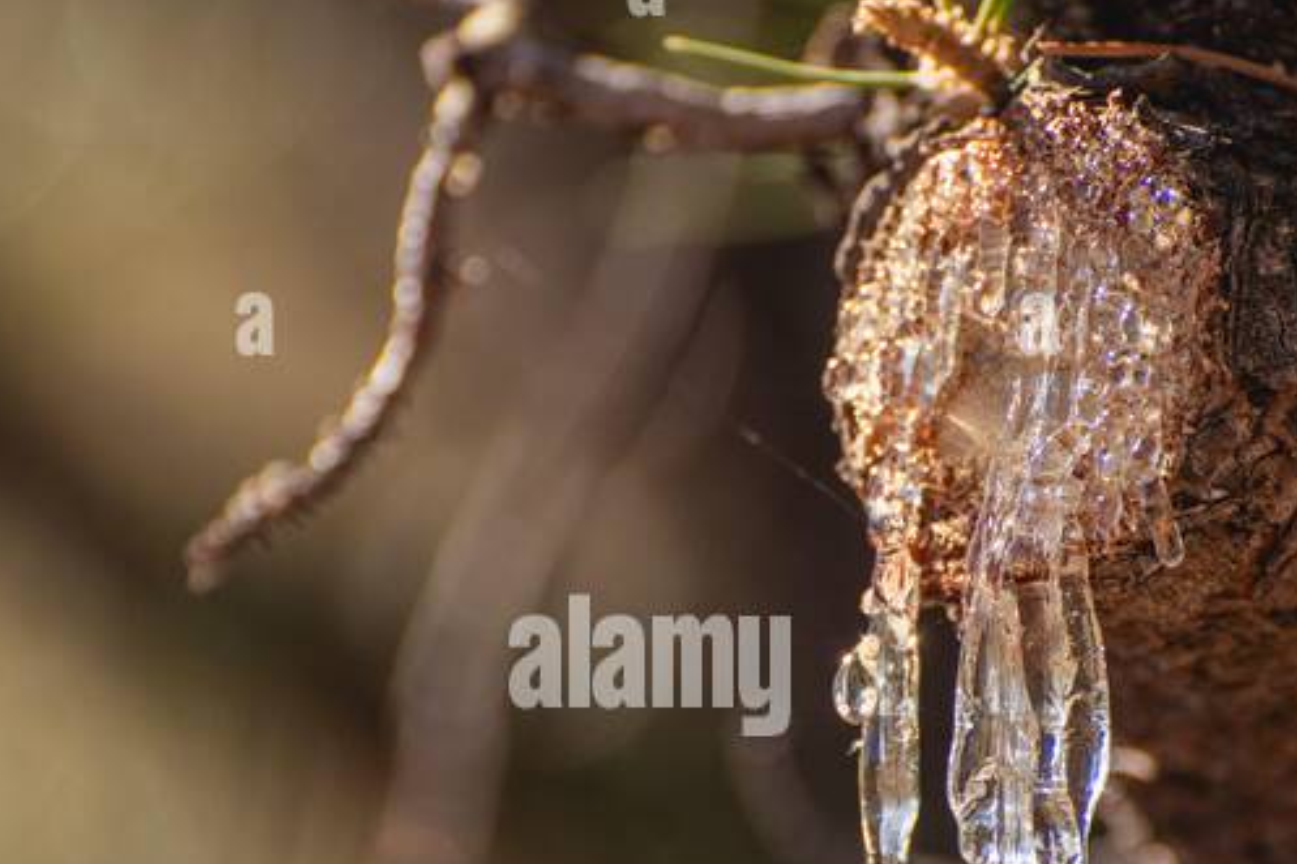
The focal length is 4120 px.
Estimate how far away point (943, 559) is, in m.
0.260
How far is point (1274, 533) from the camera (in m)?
0.262
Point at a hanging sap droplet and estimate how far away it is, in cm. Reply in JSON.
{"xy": [880, 841], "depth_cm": 27.6}
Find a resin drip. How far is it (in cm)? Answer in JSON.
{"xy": [1006, 539], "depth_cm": 25.4}
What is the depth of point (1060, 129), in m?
0.254
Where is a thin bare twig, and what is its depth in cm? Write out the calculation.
Position in the image: (450, 155)
Edge pixels: (217, 583), (536, 16)
Size in the image = √((536 - 217)² + (583 - 16)²) = 651 px
True size ≈ 4.5 cm
Distance = focal length × true size / size in the image = 4120 × 4.5 / 651 = 28.5 cm
